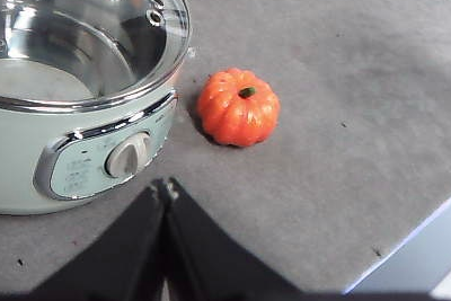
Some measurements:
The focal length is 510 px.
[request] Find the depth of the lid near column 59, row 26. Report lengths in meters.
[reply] 0.488 m from the camera.
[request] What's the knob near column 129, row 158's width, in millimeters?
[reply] About 38 mm across.
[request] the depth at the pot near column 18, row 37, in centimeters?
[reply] Close to 49.4 cm.
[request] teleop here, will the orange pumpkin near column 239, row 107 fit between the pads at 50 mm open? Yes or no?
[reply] No.
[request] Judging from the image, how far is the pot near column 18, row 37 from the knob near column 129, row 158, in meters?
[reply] My estimate is 0.203 m.
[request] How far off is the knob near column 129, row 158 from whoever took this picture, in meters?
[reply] The depth is 0.360 m.
